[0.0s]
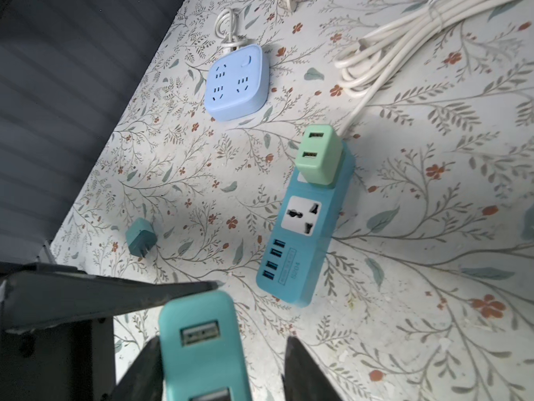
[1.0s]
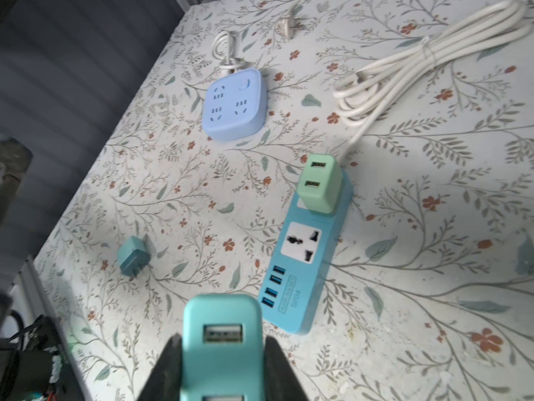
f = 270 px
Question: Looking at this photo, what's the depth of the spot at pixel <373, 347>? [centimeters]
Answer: 24.7

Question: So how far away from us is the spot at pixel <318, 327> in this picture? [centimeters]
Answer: 26.8

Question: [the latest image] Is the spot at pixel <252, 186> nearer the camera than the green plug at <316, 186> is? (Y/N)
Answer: N

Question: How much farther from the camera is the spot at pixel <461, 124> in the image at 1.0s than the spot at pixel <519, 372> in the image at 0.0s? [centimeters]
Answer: 8.6

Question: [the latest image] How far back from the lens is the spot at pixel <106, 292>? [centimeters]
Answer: 40.4

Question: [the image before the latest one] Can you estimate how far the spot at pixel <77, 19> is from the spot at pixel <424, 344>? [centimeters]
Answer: 75.8

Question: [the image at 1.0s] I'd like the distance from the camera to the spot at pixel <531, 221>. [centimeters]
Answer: 24.2

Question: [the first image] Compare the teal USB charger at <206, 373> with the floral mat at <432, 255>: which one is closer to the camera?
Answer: teal USB charger

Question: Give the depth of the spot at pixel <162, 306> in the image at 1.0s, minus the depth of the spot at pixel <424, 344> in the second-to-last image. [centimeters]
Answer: 12.1

